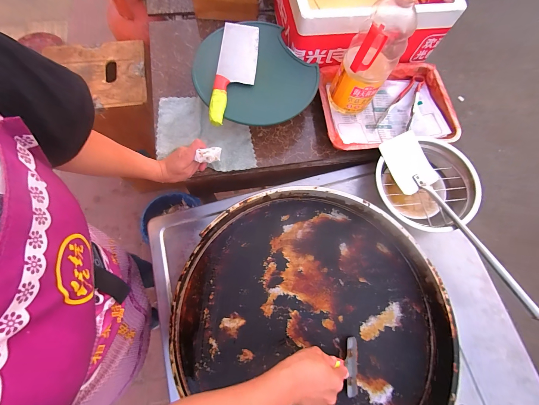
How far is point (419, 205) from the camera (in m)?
0.54
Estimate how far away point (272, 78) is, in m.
0.57
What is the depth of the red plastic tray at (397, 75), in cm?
67.4
